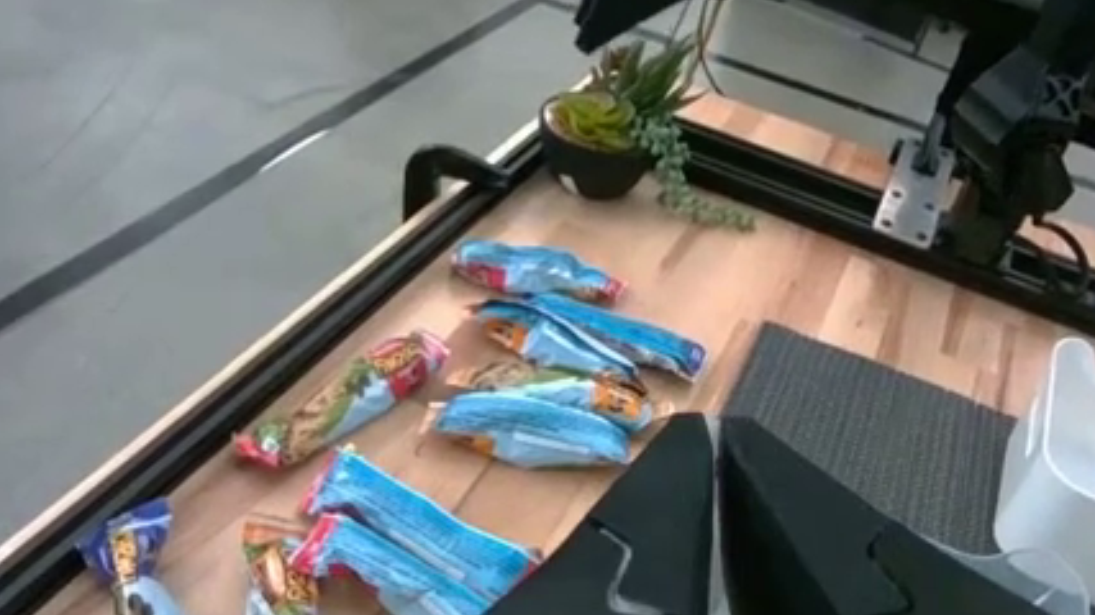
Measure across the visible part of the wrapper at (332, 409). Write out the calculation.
Real size: about 12.5 cm
Endpoints: (255, 460), (438, 341)
Apparent size = sqrt((438 - 255)^2 + (460 - 341)^2) = 218 px
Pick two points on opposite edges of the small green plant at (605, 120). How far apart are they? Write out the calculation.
Real size: about 6.5 cm
Endpoints: (552, 120), (634, 120)
Apparent size = 634 - 552 = 82 px
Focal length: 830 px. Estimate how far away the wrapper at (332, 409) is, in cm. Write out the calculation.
Distance from the camera = focal length * real size / apparent size = 830 * 12.5 / 218 = 47.6 cm
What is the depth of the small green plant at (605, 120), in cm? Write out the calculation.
Distance from the camera = focal length * real size / apparent size = 830 * 6.5 / 82 = 65.8 cm
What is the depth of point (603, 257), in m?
0.639
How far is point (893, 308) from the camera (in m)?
0.649
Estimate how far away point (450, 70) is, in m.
2.558
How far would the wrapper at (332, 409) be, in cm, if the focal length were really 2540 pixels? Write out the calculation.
Distance from the camera = focal length * real size / apparent size = 2540 * 12.5 / 218 = 145.6 cm
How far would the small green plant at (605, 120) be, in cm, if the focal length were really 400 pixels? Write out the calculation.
Distance from the camera = focal length * real size / apparent size = 400 * 6.5 / 82 = 31.7 cm
